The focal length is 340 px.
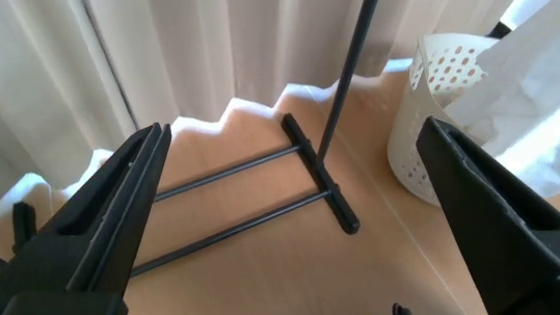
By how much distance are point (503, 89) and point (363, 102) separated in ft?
2.022

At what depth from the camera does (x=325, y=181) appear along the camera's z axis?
942mm

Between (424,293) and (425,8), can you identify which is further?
(425,8)

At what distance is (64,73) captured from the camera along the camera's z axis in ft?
2.322

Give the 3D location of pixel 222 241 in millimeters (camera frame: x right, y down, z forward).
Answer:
(-144, 211, 860)

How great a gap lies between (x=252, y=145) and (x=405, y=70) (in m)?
0.678

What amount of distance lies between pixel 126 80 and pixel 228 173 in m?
0.363

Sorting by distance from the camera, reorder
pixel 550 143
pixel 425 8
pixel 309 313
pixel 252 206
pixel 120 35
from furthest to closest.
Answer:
pixel 425 8 → pixel 252 206 → pixel 309 313 → pixel 120 35 → pixel 550 143

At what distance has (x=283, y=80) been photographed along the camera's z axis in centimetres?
104.3

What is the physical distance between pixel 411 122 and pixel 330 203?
11.56 inches

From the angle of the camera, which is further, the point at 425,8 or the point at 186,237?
the point at 425,8

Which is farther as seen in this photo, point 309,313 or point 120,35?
point 309,313

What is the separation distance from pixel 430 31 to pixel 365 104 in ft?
1.152

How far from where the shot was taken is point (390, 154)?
989mm

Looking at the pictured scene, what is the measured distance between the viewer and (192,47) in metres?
0.778

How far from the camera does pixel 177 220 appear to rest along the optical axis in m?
0.881

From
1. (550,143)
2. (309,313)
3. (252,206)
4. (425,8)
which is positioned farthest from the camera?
(425,8)

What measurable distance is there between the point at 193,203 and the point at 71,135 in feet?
1.155

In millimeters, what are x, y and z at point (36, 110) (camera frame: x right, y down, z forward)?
(-530, -102, 717)

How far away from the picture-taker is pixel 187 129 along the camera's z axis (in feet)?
3.422

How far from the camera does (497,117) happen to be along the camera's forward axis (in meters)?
0.602

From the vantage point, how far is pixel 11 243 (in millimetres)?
802

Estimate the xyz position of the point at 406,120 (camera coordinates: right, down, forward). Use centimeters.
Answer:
(30.9, -9.2, 84.0)
